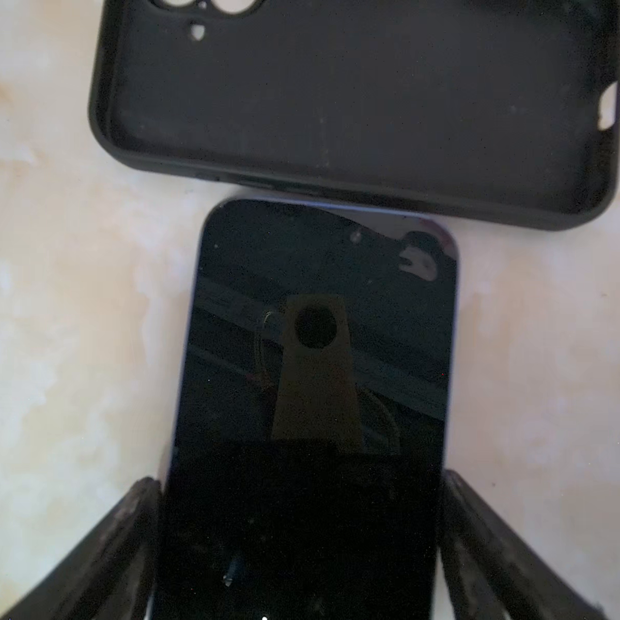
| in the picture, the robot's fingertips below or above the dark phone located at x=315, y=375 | Below. |
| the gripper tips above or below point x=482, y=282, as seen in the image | Below. |
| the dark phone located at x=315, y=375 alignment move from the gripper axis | 0.6 cm right; 2.9 cm up. |
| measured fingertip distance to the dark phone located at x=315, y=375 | 3.1 cm. |
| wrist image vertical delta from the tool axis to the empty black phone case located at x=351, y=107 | 8.8 cm up. |
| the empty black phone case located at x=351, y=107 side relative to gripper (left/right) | Right. |
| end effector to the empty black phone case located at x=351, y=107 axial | 5.5 cm. |
